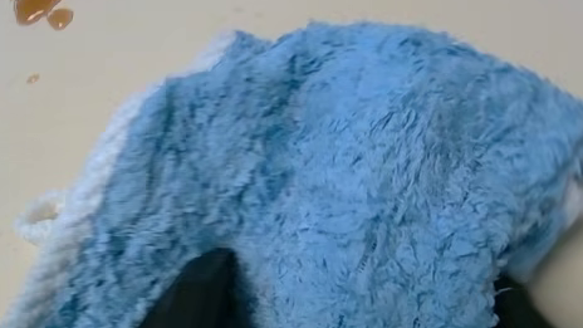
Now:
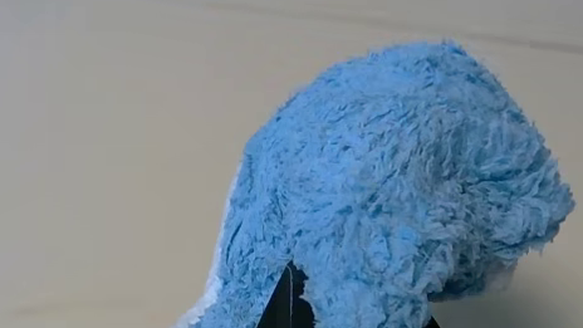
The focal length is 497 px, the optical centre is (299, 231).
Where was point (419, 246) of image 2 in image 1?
moved
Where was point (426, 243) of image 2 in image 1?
moved
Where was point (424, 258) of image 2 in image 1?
moved
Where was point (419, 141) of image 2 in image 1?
moved
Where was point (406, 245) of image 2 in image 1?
moved
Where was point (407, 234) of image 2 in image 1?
moved
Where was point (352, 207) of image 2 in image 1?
moved
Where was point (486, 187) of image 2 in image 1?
moved
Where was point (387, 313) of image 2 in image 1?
moved
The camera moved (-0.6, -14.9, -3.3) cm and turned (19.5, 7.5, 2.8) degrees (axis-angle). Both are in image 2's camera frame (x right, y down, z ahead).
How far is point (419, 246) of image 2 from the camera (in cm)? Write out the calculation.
In image 1: it moved, so can't triangulate
Depth ≈ 9.3 cm
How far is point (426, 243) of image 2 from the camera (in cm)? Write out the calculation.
In image 1: it moved, so can't triangulate
Depth ≈ 9.4 cm
